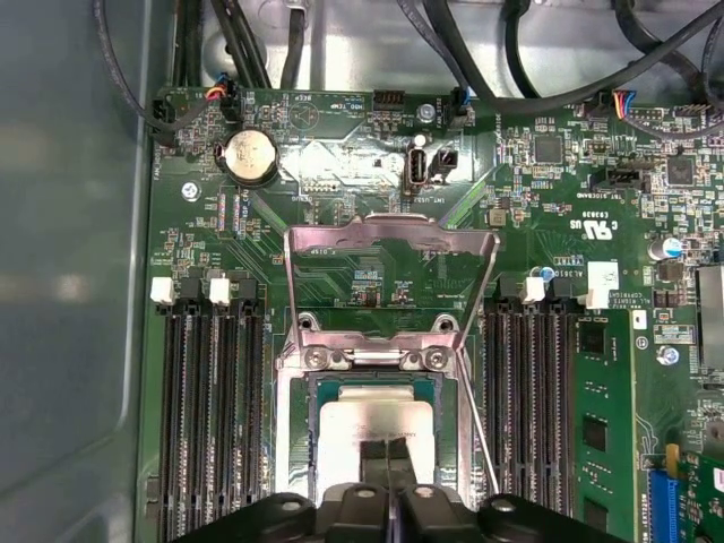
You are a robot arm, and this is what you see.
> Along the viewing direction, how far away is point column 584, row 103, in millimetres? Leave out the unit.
190
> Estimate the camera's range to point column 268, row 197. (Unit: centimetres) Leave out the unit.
18.0
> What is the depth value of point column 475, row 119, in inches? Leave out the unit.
7.4
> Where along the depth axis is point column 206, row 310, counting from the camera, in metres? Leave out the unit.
0.170
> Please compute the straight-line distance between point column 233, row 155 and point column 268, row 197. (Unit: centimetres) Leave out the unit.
2.1
